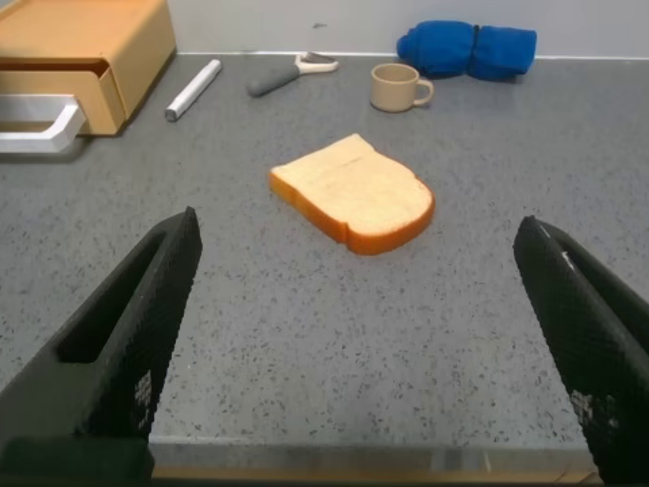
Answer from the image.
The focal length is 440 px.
distance from the drawer at 72,49 to pixel 41,207:
7.5 inches
camera range to the drawer at 72,49:
18.5 inches
pixel 380,275 z distance from camera:
13.3 inches
spatial distance pixel 198,61 to pixel 380,275:
18.2 inches
depth reading for pixel 198,61:
24.7 inches
estimated depth of pixel 340,138:
18.9 inches
